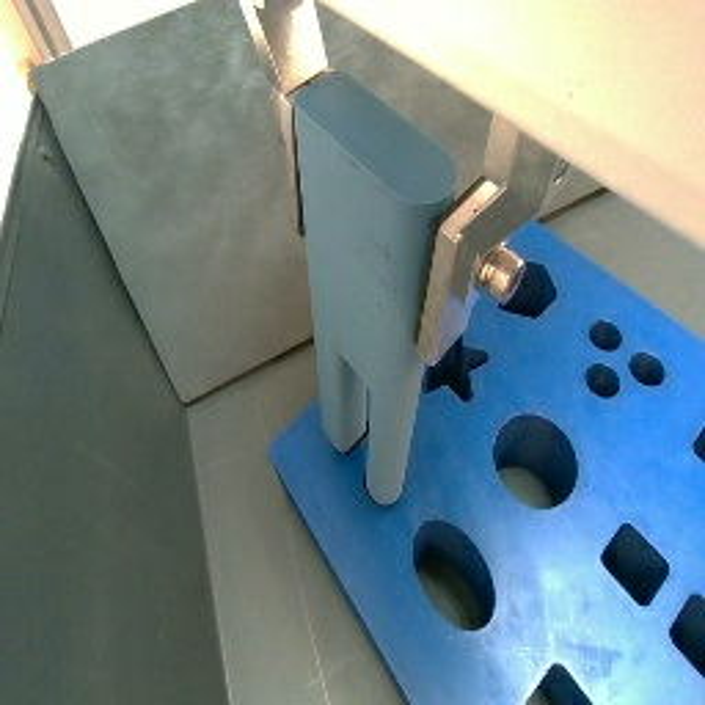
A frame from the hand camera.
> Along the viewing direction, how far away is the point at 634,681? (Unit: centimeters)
The estimated depth of the point at 634,681 from the camera is 18.1 centimeters.
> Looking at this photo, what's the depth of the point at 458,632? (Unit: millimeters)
The point at 458,632 is at a depth of 199 millimeters.
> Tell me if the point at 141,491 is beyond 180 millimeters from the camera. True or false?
True.
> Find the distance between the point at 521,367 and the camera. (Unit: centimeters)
From the lens, the point at 521,367 is about 26.1 centimeters away.
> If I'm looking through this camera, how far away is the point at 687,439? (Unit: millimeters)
Looking through the camera, the point at 687,439 is about 226 millimeters away.
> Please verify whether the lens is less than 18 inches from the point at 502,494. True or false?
True.
